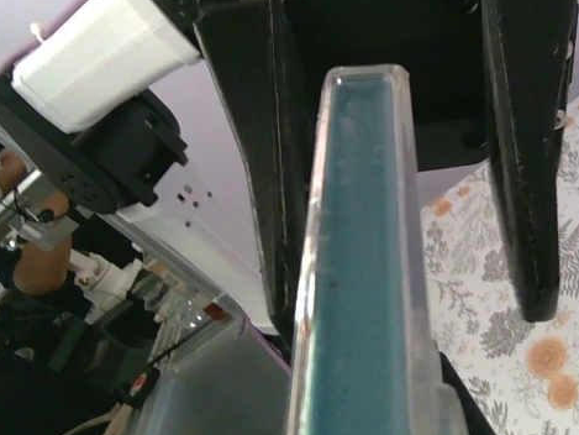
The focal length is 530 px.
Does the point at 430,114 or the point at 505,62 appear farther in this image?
the point at 430,114

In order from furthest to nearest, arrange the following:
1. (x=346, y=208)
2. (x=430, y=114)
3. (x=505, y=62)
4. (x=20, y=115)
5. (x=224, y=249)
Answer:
(x=224, y=249) > (x=20, y=115) > (x=430, y=114) > (x=505, y=62) > (x=346, y=208)

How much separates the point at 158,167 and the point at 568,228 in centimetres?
42.5

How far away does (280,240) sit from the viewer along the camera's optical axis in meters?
0.103

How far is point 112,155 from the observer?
1.451ft

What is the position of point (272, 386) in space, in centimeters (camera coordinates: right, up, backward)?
(-2.1, -23.7, -77.3)

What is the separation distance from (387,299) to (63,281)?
57.24 inches

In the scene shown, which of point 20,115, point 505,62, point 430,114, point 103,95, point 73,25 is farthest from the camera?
point 20,115

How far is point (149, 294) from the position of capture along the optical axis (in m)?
1.392

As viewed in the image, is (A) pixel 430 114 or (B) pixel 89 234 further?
(B) pixel 89 234

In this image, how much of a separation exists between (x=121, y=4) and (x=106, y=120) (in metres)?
0.160

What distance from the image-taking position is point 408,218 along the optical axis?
0.256 feet

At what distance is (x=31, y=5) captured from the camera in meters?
0.729

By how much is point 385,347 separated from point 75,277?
1530 millimetres

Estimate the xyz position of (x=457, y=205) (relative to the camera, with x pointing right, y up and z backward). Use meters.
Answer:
(0.240, 0.017, -0.730)

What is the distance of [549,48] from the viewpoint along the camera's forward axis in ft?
0.333

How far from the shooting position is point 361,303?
69 mm

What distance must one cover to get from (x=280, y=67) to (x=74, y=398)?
5.097 feet

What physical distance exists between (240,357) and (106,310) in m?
0.767

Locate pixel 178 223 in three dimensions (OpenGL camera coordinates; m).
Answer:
(-0.093, -0.004, -0.482)

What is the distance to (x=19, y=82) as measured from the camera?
0.390 m

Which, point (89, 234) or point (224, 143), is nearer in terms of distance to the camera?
point (224, 143)

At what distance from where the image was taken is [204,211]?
49.5 centimetres
